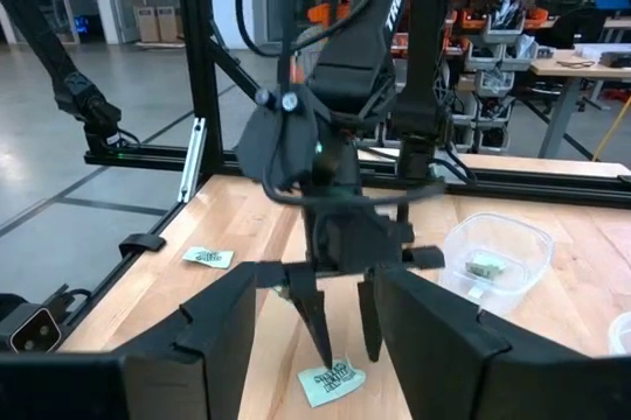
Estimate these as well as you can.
How far does the TCP still need to travel forward to reach the level of the sachet at (331, 382)? No need to be exact. Answer: 6 inches
Please say if the sachet at (331, 382) is on the left or right of the tool. Answer: Right
Using the camera on my hand, how far up or down is the sachet at (331, 382) from where I point? No need to be exact. Answer: Down 8 inches
